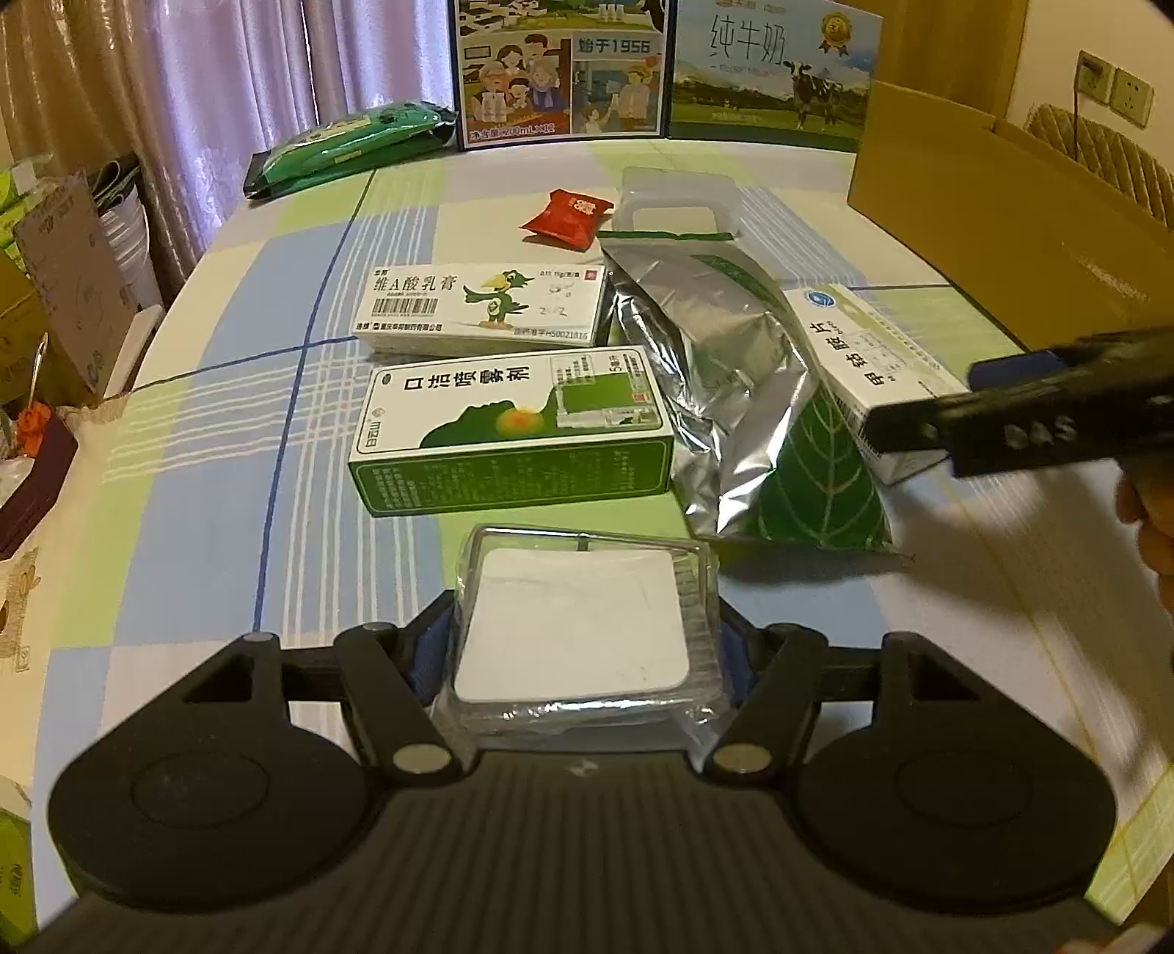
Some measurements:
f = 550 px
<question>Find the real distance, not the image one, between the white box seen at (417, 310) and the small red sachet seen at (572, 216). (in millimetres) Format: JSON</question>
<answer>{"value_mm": 149}</answer>
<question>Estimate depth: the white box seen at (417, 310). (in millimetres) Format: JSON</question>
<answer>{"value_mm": 242}</answer>
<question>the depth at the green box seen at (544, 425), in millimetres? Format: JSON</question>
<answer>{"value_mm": 189}</answer>
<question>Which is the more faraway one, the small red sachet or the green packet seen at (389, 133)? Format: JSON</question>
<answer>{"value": "green packet"}</answer>
